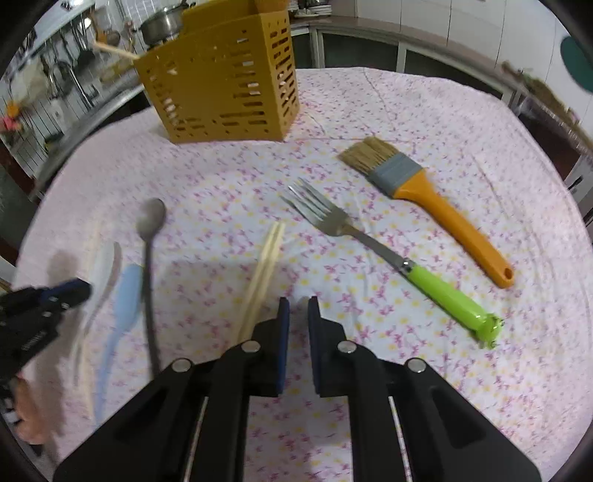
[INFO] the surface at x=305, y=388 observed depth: 108mm.
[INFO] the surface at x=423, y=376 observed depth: 56mm.
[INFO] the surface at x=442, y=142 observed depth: 187mm.
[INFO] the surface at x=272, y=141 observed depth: 211mm.
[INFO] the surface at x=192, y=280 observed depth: 148mm.
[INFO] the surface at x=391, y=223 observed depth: 151mm.
